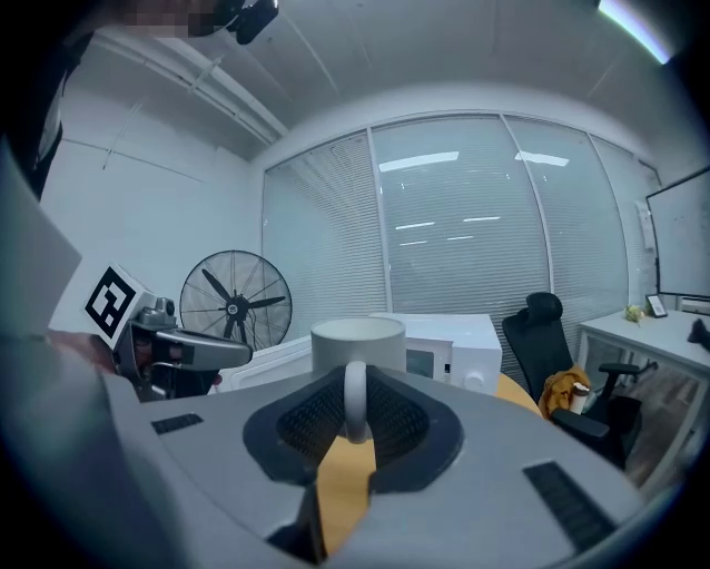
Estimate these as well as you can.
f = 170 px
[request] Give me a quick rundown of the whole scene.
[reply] Wrist or hand-held gripper view in an office-like room, with a light-coloured mug at the jaws and a white microwave-like appliance behind it. A large black fan and another gripper-like device with a square black-and-white marker are on the left. On the right there's a black office chair with a brownish-yellow cloth on it and a white desk, and glass partitions with blinds run across the back.
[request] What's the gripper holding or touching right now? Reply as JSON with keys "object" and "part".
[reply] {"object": "mug", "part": "handle"}
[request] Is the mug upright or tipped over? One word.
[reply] Upright
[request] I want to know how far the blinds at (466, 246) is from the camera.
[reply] Approximately 863 millimeters
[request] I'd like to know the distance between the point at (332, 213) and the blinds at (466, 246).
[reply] Approximately 922 millimeters
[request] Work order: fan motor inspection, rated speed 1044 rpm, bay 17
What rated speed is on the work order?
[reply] 1044 rpm
